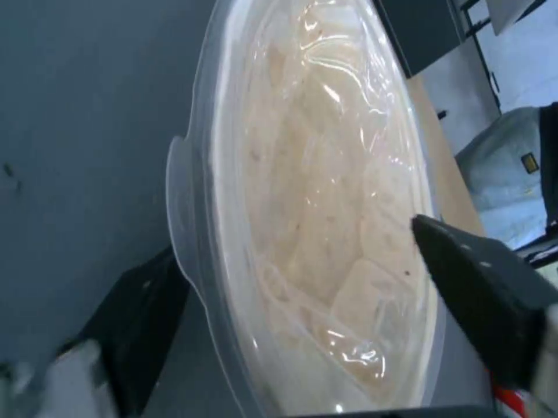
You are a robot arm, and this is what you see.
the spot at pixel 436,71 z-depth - 102 inches
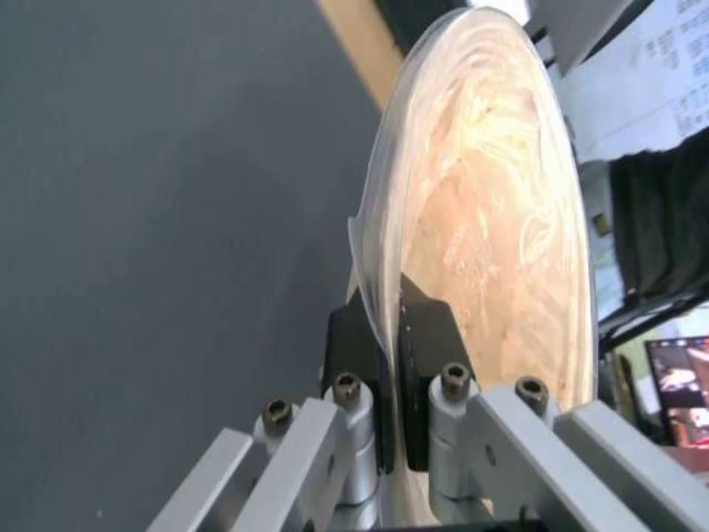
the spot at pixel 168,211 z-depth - 7 inches
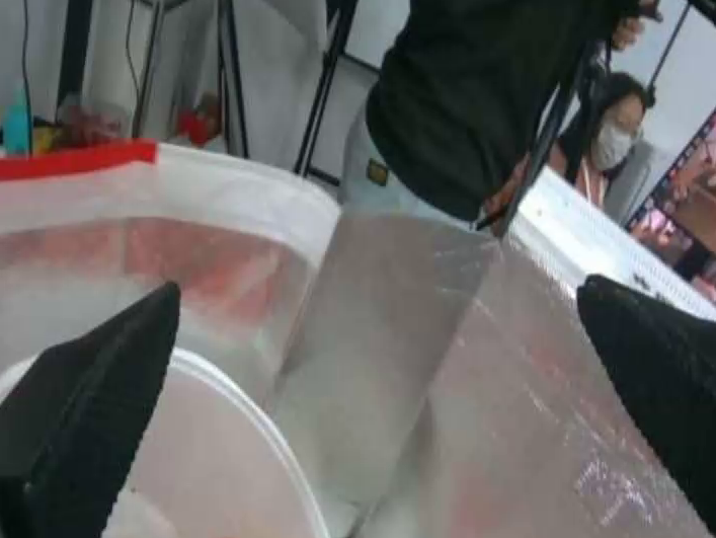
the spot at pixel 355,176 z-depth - 42 inches
